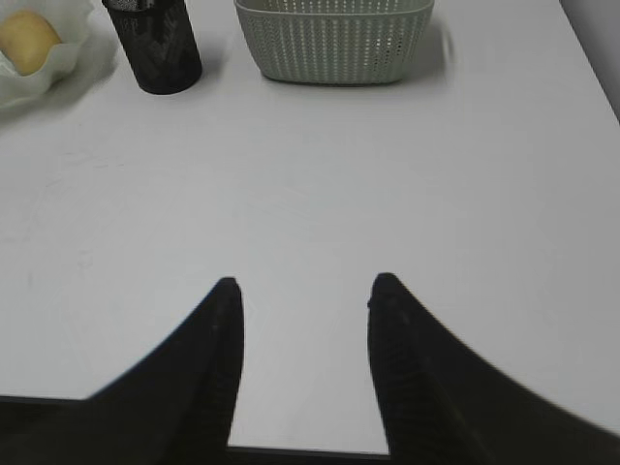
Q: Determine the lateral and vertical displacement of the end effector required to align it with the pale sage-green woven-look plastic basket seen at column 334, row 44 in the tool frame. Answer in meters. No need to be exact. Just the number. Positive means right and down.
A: (+0.03, -0.03)
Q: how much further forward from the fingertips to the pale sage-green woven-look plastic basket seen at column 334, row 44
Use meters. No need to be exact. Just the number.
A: 0.38
